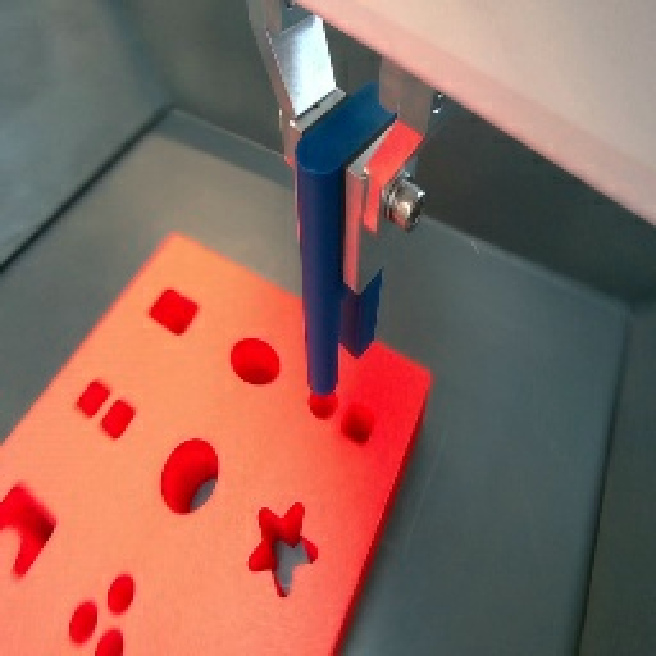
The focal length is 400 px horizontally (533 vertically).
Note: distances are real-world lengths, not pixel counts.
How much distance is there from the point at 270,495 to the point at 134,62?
456 millimetres

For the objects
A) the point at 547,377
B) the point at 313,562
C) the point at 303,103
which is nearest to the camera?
the point at 303,103

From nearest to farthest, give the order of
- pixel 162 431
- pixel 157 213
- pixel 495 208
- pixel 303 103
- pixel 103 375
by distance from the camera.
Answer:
pixel 303 103, pixel 162 431, pixel 103 375, pixel 495 208, pixel 157 213

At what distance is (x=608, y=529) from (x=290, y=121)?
0.263 meters

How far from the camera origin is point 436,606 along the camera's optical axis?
243mm

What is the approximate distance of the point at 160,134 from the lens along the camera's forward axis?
0.498 metres

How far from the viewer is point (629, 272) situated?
316 millimetres

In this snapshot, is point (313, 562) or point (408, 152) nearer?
point (408, 152)

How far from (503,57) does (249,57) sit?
0.405m

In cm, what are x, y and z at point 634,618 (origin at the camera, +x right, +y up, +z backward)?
(16.6, -11.6, -21.1)

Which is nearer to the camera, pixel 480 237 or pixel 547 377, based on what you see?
pixel 547 377

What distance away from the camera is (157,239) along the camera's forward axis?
1.344 ft

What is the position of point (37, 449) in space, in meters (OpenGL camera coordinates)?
(-0.182, -0.059, -0.255)

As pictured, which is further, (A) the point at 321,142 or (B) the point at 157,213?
(B) the point at 157,213

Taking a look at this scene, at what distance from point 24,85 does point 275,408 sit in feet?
1.310

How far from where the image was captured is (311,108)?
0.416 ft

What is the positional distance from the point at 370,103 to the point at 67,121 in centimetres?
45.4

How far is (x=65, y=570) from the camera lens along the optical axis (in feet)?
0.722

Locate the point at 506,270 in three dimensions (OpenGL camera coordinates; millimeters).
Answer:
(167, 39, -358)

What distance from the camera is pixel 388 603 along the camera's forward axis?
0.246m

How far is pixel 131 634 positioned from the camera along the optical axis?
0.203 m

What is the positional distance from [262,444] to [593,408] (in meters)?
0.243

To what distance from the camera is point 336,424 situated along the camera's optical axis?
249 millimetres
